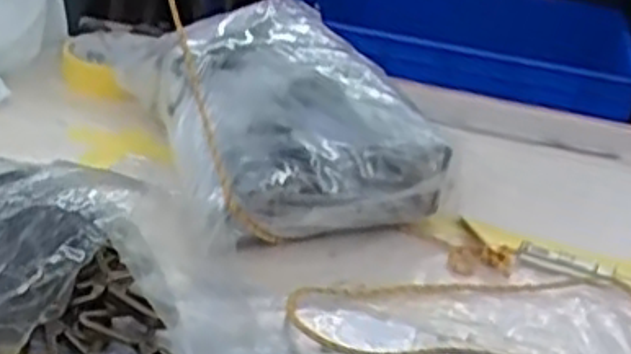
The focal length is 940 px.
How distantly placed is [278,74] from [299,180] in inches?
3.05

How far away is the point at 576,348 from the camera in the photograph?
47.6 centimetres

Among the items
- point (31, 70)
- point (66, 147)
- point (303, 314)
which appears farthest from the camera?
point (31, 70)

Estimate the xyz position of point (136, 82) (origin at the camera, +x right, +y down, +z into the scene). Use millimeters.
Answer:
(-127, -67, 667)

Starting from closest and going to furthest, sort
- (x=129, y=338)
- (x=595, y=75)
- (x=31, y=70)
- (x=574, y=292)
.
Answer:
1. (x=129, y=338)
2. (x=574, y=292)
3. (x=31, y=70)
4. (x=595, y=75)

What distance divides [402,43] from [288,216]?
5.278 feet

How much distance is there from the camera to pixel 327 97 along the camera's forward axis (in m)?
0.547

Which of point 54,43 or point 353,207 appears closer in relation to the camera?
point 353,207

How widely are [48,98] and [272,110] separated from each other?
0.793ft

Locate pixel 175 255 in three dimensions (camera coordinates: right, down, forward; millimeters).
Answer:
(-73, 41, 490)

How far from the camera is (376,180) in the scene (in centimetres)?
54.5

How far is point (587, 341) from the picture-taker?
482 mm

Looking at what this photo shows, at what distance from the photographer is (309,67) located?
22.19 inches

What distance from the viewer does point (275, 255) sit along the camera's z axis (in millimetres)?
527

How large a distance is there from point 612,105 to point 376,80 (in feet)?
5.737

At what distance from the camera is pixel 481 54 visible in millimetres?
2114

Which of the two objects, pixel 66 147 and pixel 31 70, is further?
pixel 31 70

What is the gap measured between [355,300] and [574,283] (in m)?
0.133

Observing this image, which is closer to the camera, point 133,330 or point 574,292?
point 133,330

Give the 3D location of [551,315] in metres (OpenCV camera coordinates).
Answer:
(0.124, 0.073, 0.503)

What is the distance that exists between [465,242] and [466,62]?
162.6 cm

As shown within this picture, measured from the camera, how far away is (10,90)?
0.689 m

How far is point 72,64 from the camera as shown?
0.718 m
